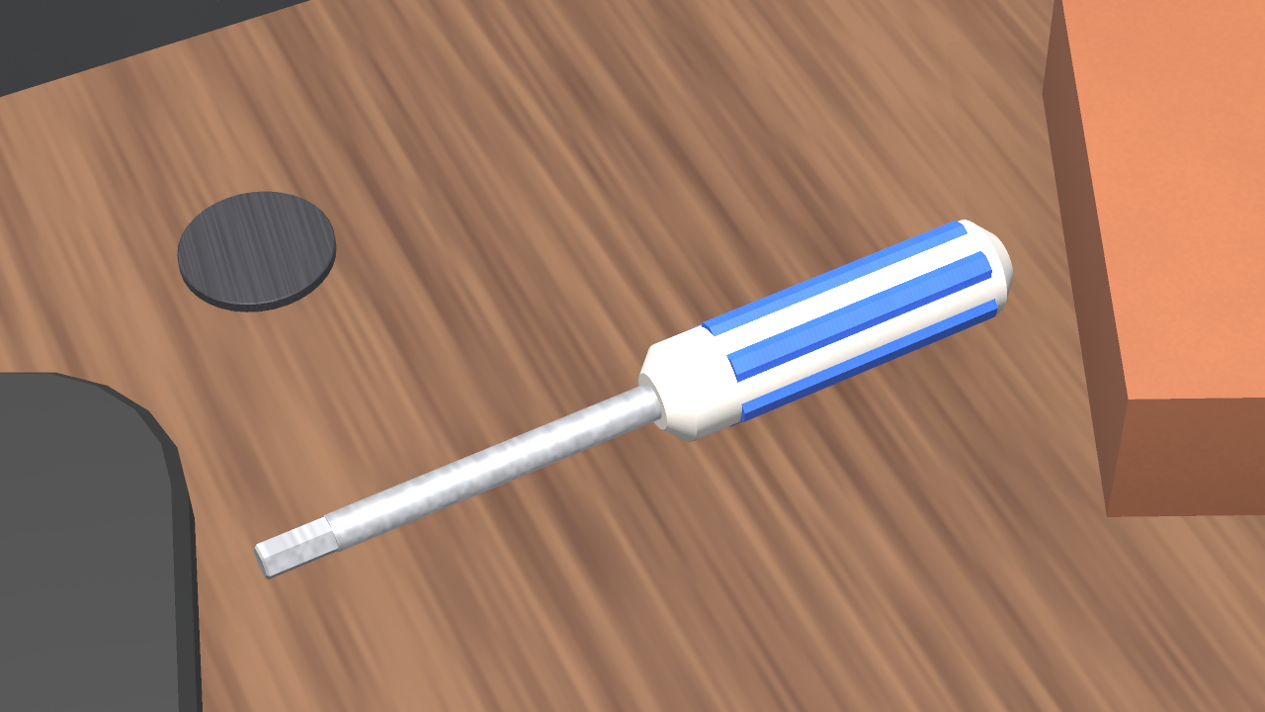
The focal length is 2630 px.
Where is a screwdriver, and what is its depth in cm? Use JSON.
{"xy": [716, 374], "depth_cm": 35.6}
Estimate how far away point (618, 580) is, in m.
0.35
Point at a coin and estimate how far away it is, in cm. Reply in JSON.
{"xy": [257, 251], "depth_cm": 38.9}
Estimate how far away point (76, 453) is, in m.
0.35
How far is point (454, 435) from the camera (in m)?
0.37
